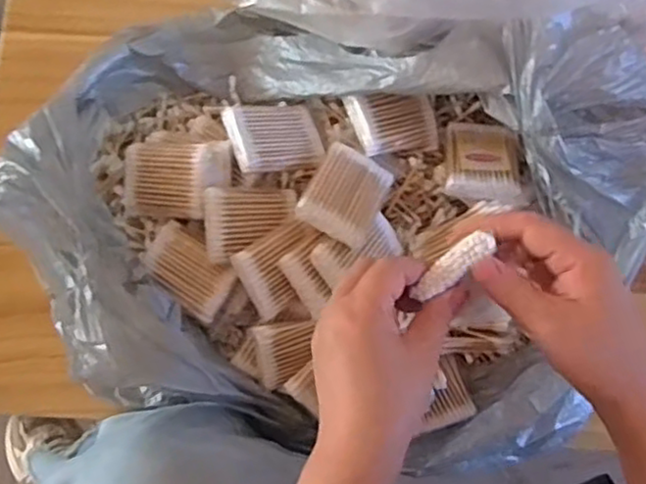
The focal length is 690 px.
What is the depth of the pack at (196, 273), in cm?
54.6
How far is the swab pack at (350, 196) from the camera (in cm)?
53.6
